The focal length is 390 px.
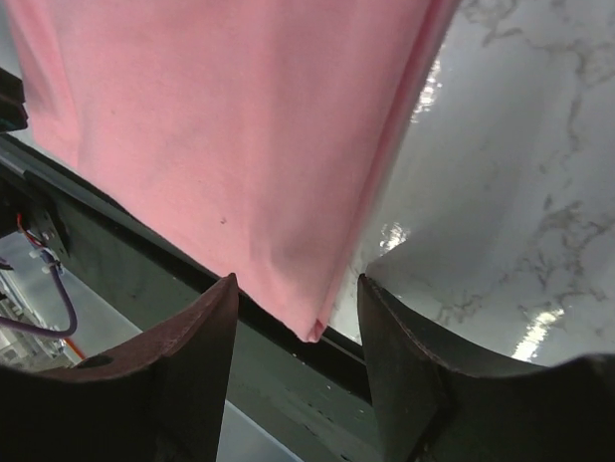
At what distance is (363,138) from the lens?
11.4cm

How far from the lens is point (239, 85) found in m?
0.129

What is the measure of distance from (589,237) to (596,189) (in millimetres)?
13

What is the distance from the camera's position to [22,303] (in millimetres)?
878

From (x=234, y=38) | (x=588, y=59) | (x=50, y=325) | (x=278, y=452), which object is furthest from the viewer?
(x=50, y=325)

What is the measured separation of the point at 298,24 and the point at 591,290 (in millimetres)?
105

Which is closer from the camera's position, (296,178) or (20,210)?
(296,178)

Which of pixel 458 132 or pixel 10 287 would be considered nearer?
pixel 458 132

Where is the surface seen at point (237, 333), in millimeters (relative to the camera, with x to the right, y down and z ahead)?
(-44, 63, 241)

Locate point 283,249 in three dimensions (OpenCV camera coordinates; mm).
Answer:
(-10, 7, 155)

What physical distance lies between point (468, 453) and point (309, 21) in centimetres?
10.4

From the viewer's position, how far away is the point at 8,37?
0.227 meters

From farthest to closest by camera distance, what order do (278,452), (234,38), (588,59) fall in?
(278,452) > (234,38) > (588,59)

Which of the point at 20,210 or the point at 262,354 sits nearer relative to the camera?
the point at 262,354

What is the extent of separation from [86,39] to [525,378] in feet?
0.622

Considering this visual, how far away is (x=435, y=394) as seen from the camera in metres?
0.065

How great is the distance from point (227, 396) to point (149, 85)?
24.2 cm

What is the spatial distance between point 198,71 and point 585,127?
0.381ft

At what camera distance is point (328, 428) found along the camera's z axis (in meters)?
0.230

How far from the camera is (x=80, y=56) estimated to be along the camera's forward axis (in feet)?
0.542

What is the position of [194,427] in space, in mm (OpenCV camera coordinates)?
(-26, 45, 88)

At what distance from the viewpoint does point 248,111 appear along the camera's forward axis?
0.132m

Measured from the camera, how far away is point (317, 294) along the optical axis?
15.9 centimetres
